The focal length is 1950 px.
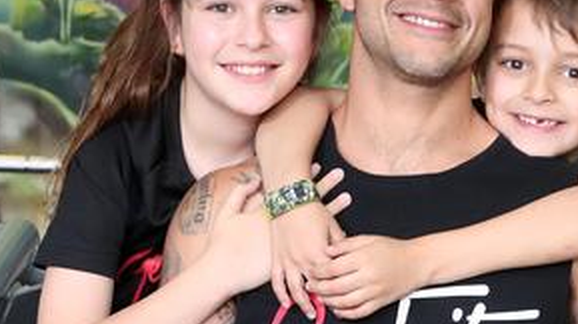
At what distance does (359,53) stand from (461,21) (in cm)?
17

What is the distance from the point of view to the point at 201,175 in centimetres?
274

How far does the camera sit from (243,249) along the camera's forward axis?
2.46 m

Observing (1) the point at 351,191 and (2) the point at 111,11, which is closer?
(1) the point at 351,191

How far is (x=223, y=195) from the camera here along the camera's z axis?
2.61 meters

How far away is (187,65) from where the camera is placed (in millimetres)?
2778

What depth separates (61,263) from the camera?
8.46 feet

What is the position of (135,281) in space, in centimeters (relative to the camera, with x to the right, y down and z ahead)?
(-21, 16, 273)

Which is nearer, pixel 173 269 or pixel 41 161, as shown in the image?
pixel 173 269

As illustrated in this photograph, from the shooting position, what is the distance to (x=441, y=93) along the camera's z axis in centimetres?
258

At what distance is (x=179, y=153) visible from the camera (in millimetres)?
2756

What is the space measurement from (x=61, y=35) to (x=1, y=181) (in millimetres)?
328

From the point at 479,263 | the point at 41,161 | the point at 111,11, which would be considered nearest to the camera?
the point at 479,263

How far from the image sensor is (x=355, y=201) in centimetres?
254

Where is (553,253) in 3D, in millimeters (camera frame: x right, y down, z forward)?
(333, 115, 2453)

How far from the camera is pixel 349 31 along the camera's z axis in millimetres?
3992

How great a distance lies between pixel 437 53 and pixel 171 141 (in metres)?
0.45

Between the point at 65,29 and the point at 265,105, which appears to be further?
the point at 65,29

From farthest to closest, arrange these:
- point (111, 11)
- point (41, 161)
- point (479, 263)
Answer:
1. point (111, 11)
2. point (41, 161)
3. point (479, 263)

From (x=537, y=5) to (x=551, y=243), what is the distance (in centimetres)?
41

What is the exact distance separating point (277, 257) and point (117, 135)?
409 millimetres

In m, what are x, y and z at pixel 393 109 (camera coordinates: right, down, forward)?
(0.14, -0.07, 2.59)

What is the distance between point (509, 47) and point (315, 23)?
0.27 meters
